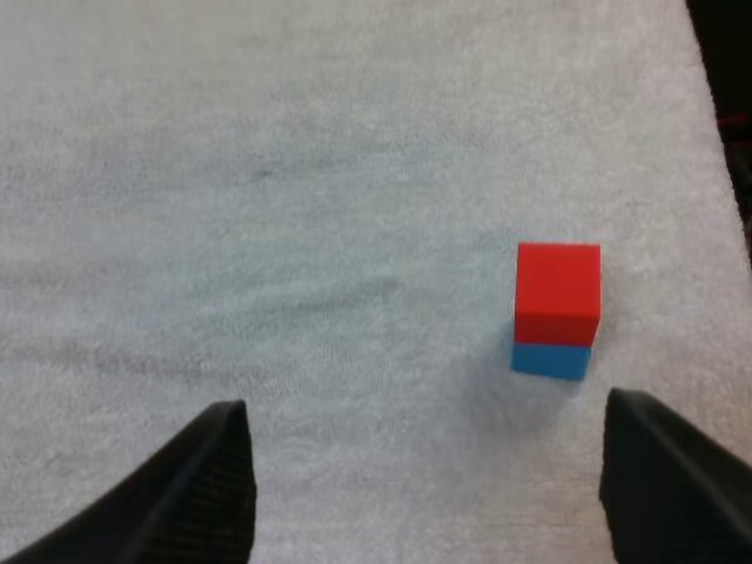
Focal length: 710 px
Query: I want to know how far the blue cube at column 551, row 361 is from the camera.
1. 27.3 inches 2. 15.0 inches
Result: 2
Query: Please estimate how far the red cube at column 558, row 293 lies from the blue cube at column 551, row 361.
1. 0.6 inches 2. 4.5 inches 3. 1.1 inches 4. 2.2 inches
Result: 4
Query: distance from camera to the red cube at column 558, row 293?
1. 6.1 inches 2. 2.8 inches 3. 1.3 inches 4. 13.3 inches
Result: 4
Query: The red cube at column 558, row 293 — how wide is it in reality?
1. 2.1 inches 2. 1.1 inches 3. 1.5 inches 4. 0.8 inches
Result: 3
